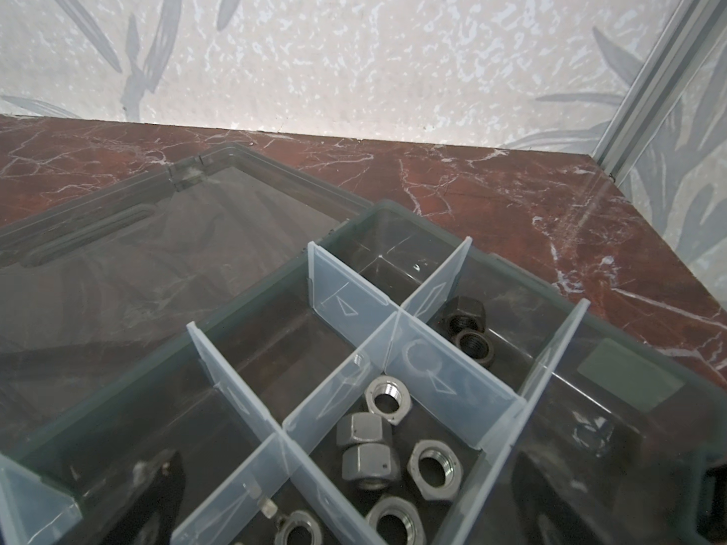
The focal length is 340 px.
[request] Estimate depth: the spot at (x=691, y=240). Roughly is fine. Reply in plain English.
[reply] Relative to the camera, the spot at (x=691, y=240) sits at a depth of 359 millimetres.
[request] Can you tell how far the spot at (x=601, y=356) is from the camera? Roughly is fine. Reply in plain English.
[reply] The depth of the spot at (x=601, y=356) is 185 millimetres.
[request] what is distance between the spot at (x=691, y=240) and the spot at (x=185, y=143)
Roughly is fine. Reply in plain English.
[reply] A straight line from the spot at (x=691, y=240) to the spot at (x=185, y=143) would be 539 millimetres long.
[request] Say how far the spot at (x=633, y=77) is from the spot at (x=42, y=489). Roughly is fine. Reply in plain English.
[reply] The spot at (x=633, y=77) and the spot at (x=42, y=489) are 585 millimetres apart.
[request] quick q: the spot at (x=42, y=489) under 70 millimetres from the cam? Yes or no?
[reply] No
